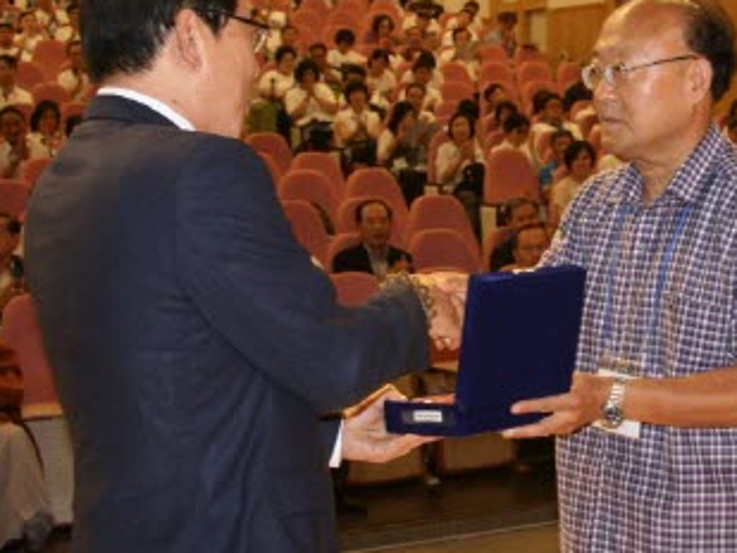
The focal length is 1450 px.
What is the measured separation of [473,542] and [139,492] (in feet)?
11.7

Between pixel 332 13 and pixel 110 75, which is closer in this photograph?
pixel 110 75

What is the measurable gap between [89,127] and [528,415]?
1.97ft

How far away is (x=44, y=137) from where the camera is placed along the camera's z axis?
8.44 m

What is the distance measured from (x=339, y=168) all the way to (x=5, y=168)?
197 cm

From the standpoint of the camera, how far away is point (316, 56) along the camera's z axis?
11286 mm

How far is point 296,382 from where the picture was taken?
1455mm

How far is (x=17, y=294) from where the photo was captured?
18.4ft

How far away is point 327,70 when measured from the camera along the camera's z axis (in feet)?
37.7

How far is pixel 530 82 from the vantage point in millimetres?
12545

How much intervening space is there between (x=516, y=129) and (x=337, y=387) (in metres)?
7.83

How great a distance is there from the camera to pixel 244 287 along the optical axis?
1437mm

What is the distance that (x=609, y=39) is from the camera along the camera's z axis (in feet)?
6.22

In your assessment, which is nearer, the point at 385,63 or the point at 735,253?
the point at 735,253

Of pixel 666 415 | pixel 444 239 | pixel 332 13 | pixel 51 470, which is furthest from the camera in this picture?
pixel 332 13

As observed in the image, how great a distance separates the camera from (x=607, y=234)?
2.02 m

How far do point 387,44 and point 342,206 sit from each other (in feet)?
20.6

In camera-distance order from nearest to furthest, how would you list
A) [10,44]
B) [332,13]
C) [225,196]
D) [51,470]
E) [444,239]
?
[225,196] < [51,470] < [444,239] < [10,44] < [332,13]

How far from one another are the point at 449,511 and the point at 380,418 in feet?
11.2

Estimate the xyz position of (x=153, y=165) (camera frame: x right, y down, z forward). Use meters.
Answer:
(-0.21, -0.11, 1.47)

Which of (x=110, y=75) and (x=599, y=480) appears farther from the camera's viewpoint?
(x=599, y=480)

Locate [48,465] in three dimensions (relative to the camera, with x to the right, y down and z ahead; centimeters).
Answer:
(-106, 63, 494)

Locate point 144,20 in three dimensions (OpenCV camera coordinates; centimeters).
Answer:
(-24, -27, 156)
